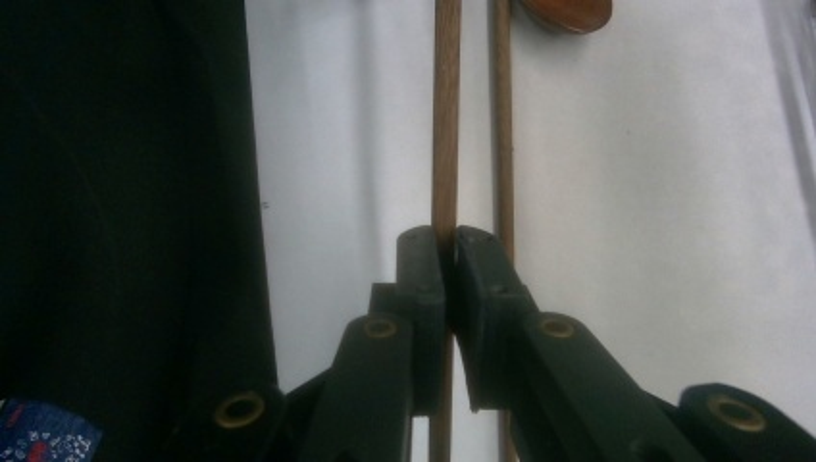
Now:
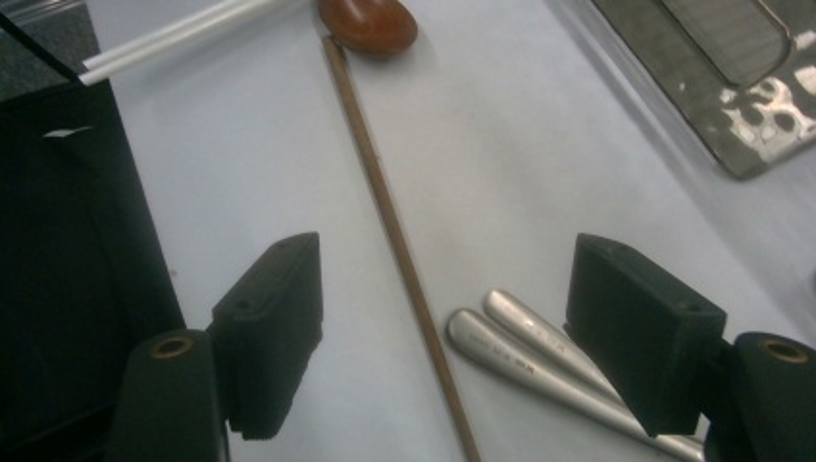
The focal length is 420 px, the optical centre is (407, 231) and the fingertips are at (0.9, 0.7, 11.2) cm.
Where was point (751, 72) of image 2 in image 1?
out of view
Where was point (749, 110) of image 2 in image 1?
out of view
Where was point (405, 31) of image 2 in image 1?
[595, 12]
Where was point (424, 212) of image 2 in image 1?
[541, 226]
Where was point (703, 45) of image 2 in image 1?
out of view
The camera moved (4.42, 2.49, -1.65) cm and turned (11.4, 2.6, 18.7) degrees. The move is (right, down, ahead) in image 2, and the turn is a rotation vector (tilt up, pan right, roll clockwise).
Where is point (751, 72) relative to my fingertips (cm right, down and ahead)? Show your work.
Match in image 1: out of view, so can't triangulate
Estimated depth ≈ 17.8 cm
Right of the camera = (x - centre x) × depth / focal length = (751 - 407) × 17.8 / 420 = 14.6 cm
Down from the camera = (y - centre y) × depth / focal length = (72 - 231) × 17.8 / 420 = -6.7 cm
From the fingertips = (right, down, depth) - fingertips = (14.6, -6.7, 17.8) - (0.9, 0.7, 11.2) = (13.7, -7.4, 6.6) cm
Between the fingers? no
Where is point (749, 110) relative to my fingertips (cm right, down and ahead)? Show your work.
Match in image 1: out of view, so can't triangulate
Estimated depth ≈ 18.2 cm
Right of the camera ≈ 15.0 cm
Down from the camera ≈ -5.3 cm
From the fingertips = (right, down, depth) - fingertips = (15.0, -5.3, 18.2) - (0.9, 0.7, 11.2) = (14.1, -6.0, 7.0) cm
Between the fingers? no
